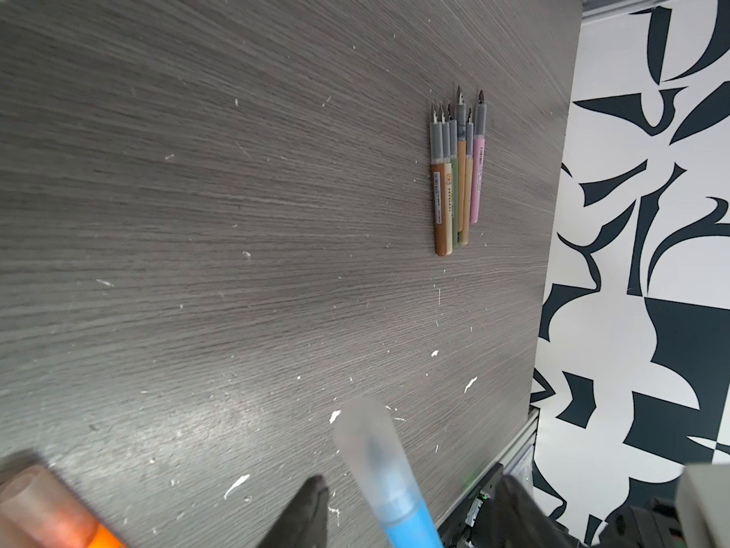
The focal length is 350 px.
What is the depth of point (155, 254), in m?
0.156
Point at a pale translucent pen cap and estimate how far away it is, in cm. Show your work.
Position in the image: (33, 497)
Edges: (9, 480), (89, 543)
Size in the image = √((89 - 9)² + (543 - 480)²) = 102 px
Real size ≈ 3.8 cm
Distance from the camera = focal length × real size / size in the image = 350 × 3.8 / 102 = 13.0 cm
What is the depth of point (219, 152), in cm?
17.2
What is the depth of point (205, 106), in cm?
16.4
